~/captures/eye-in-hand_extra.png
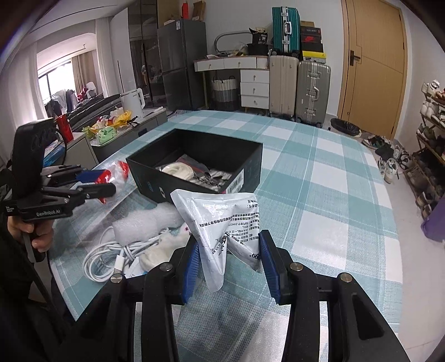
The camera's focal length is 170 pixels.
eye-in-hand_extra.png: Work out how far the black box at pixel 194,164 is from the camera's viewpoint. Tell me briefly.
Maybe 0.327 m.
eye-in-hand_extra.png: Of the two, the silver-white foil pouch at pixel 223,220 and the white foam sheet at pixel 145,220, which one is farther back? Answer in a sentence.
The white foam sheet is the more distant one.
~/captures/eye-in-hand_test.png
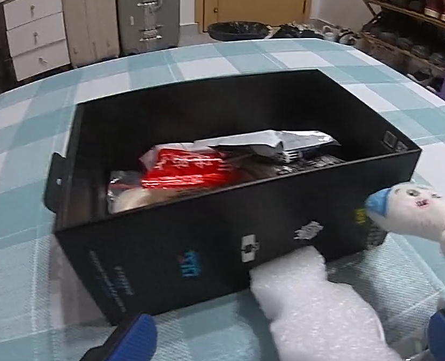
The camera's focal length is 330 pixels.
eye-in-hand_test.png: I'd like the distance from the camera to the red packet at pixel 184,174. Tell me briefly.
Around 0.204 m.
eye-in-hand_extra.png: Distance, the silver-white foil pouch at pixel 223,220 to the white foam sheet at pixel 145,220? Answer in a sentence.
My estimate is 0.118 m.
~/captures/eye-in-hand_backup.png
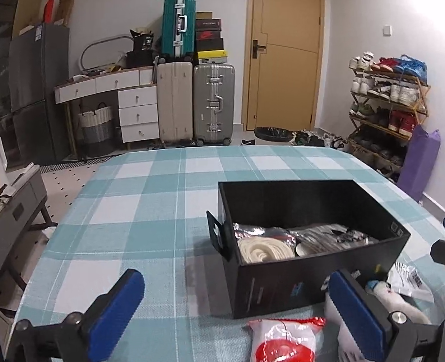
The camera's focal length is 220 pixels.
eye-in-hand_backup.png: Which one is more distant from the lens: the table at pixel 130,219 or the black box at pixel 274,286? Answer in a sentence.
It would be the table.
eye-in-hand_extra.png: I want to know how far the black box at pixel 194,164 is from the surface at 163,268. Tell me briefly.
Roughly 0.273 m.
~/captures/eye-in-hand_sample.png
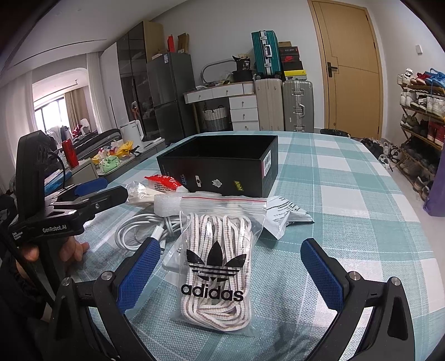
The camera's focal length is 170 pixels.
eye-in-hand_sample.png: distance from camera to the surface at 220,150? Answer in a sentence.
It's roughly 0.353 m from the lens.
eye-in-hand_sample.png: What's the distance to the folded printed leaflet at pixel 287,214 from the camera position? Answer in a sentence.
The camera is 0.191 m from the folded printed leaflet at pixel 287,214.
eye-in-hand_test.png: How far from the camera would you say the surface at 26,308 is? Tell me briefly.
Approximately 0.176 m.
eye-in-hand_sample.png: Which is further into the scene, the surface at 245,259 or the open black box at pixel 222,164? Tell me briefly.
the open black box at pixel 222,164
